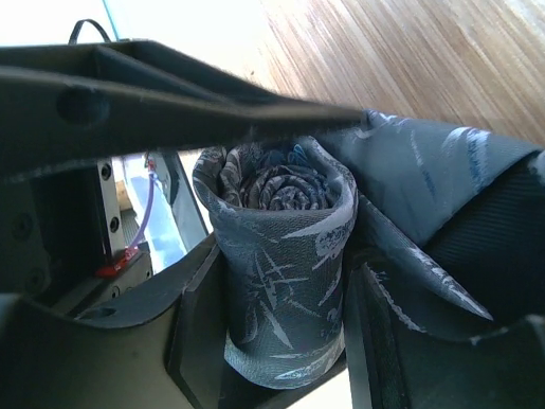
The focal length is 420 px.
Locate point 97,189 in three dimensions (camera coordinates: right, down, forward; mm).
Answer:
(-60, -5, 146)

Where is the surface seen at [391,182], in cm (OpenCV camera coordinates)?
(3.1, -0.6, 10.8)

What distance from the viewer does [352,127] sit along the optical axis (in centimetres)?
11.9

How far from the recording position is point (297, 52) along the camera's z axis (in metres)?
0.16

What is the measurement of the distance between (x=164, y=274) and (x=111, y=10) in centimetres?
55.0

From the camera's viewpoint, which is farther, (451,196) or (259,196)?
(259,196)

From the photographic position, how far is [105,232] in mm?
152

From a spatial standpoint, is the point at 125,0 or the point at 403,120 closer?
the point at 403,120

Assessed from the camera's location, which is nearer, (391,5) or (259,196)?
(391,5)

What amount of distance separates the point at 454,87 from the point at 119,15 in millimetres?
517

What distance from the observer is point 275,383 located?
12.2cm

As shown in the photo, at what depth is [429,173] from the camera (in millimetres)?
97

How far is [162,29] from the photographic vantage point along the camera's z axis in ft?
1.11

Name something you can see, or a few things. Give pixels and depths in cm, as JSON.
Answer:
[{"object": "small upright roll", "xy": [284, 260], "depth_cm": 10.3}]

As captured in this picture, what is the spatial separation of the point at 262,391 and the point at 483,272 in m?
0.08

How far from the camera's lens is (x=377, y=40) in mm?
114

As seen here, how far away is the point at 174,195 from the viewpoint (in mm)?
461

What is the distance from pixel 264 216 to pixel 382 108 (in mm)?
51
